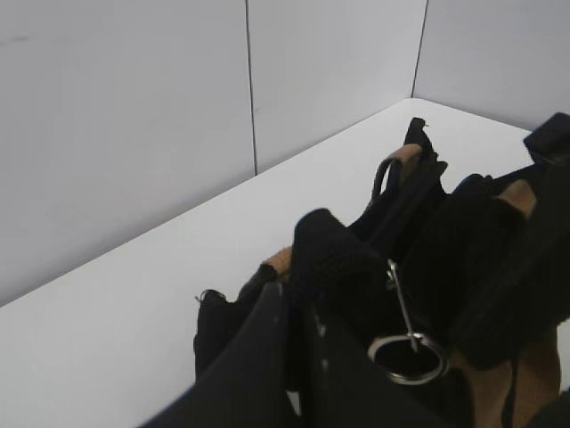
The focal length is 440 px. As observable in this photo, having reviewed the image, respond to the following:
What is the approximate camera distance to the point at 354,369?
0.077m

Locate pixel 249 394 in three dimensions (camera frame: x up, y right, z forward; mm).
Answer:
(-30, -6, 69)

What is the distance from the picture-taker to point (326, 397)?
0.226 ft

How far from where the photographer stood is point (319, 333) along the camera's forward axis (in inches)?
3.54

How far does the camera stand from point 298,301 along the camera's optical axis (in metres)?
0.105

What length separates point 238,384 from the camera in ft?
0.237

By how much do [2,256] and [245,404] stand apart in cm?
49.5

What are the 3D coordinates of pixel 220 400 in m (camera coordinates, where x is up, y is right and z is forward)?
(-0.030, -0.010, 0.067)

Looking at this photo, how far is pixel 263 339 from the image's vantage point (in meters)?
0.087

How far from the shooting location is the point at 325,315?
0.318 feet

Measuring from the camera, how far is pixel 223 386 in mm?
72

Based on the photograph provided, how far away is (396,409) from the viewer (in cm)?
6.6

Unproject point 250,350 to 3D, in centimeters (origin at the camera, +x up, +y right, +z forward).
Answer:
(-2.8, -0.7, 8.3)
